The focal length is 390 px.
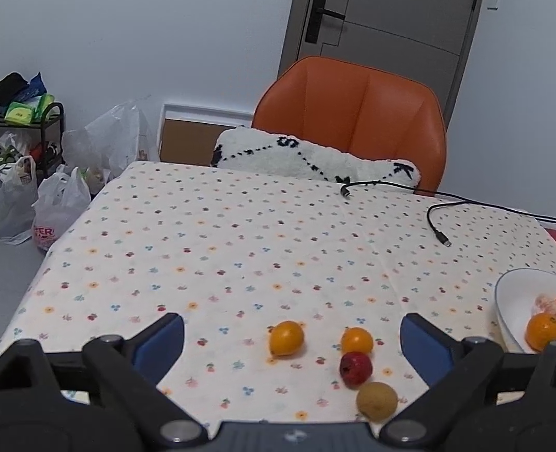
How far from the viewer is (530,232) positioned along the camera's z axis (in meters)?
0.57

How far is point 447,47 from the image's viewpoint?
1.59 metres

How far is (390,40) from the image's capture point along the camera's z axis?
1573 millimetres

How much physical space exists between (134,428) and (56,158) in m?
1.83

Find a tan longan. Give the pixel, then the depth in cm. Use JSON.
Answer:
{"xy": [376, 400], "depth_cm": 22.6}

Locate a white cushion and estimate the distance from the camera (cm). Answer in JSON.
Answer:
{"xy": [313, 157], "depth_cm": 86.2}

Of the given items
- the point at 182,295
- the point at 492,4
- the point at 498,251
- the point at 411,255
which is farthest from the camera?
the point at 492,4

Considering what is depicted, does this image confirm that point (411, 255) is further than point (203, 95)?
No

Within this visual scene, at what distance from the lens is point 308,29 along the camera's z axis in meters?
1.53

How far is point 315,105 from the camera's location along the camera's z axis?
932 mm

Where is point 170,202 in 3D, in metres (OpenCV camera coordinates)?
(-0.128, -0.028, 0.444)

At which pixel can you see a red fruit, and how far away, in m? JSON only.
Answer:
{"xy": [355, 369], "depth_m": 0.251}

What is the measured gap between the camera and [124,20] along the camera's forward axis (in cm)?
143.9

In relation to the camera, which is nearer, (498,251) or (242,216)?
(242,216)

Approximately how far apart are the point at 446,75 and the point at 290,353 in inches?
71.34

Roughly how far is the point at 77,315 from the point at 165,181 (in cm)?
25.6

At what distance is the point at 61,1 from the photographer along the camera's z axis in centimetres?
133.7

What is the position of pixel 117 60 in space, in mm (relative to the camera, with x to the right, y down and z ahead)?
(-736, -746, 1526)

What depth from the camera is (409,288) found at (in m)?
0.38

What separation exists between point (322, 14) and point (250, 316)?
1569 millimetres

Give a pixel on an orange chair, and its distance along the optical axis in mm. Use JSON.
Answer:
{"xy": [352, 119], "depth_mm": 945}
